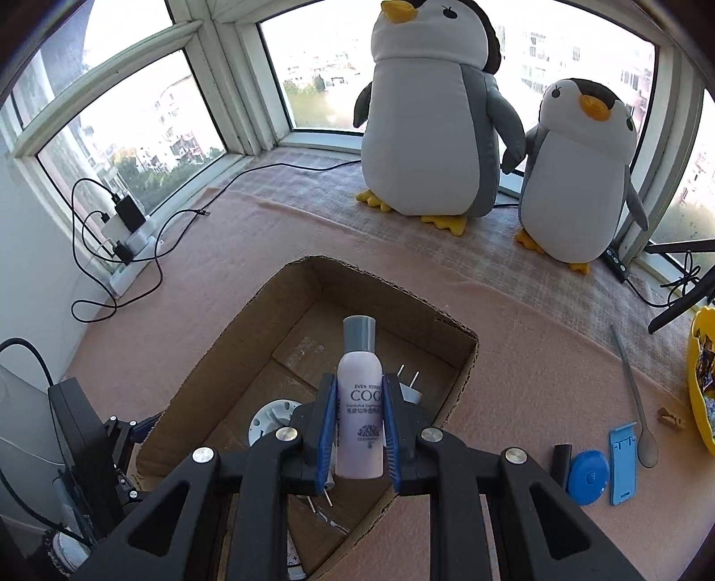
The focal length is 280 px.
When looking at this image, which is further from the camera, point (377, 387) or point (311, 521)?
point (311, 521)

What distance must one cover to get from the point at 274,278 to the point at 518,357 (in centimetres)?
22.8

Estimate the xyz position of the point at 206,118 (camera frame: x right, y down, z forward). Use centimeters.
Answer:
(-33.8, -42.6, 43.5)

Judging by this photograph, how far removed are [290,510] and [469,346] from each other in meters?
0.191

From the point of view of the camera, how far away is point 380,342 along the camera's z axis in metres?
0.246

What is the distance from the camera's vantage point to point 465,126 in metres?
0.216

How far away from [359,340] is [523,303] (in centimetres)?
20.7

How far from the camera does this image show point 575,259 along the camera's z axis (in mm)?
241

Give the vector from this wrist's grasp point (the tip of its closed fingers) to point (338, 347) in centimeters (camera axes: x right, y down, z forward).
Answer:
(-1.9, -0.3, 11.9)

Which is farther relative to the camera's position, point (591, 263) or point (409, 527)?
point (591, 263)

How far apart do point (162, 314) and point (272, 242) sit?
192 millimetres

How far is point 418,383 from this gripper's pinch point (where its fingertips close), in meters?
0.106

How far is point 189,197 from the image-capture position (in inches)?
18.42

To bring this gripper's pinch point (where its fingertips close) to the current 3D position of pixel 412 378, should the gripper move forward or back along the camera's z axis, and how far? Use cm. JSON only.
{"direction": "forward", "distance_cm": 9.4}

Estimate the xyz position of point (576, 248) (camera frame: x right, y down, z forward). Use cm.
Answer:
(24.0, -6.8, 22.8)

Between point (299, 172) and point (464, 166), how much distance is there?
310mm

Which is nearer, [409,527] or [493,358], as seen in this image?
[409,527]

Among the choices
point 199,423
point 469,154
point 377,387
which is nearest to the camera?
point 377,387

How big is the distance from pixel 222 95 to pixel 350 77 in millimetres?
278

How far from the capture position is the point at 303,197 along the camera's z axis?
397mm

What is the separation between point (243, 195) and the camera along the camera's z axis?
1.438 ft

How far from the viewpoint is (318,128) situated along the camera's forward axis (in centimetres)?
48.9

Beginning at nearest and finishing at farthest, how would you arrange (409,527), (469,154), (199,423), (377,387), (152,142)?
1. (377,387)
2. (409,527)
3. (199,423)
4. (469,154)
5. (152,142)

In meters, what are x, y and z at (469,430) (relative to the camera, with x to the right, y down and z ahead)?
(0.090, 0.097, 0.196)

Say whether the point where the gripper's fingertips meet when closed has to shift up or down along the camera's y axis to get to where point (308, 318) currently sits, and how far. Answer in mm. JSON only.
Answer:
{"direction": "up", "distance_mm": 28}

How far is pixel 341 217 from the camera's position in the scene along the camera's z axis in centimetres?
35.4

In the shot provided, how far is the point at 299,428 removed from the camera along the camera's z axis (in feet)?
0.275
